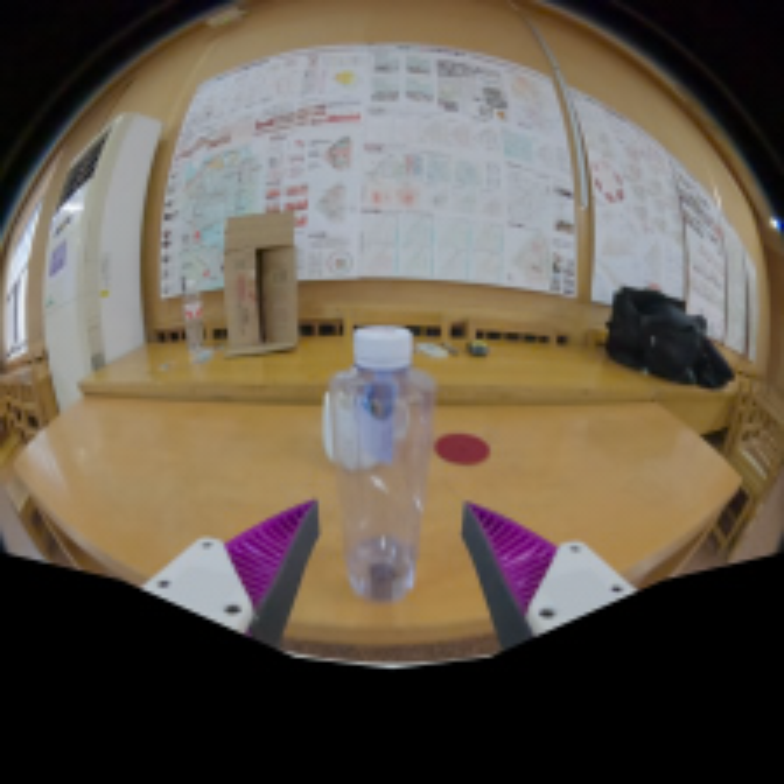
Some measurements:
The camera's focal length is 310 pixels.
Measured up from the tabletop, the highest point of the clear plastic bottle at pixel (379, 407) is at 0.230 meters.
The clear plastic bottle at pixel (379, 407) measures 0.059 meters across.
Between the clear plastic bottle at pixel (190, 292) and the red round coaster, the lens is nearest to the red round coaster.
